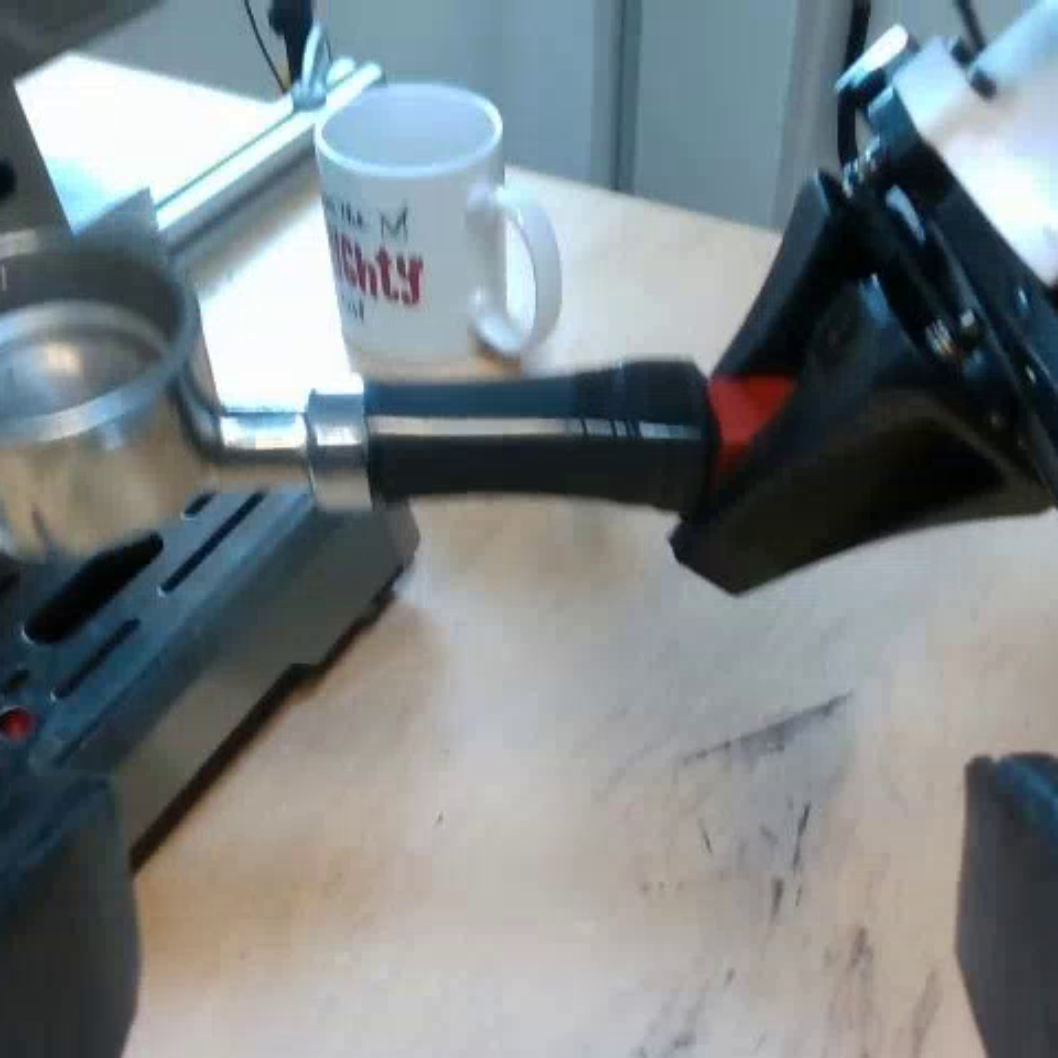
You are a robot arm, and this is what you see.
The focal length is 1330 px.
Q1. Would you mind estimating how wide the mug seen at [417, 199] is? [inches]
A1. 3.8 inches

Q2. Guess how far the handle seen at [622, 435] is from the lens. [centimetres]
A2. 26.7 centimetres

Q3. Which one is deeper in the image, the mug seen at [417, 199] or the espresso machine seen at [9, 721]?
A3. the mug

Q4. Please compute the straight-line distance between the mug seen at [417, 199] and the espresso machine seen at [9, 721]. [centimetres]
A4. 27.5 centimetres

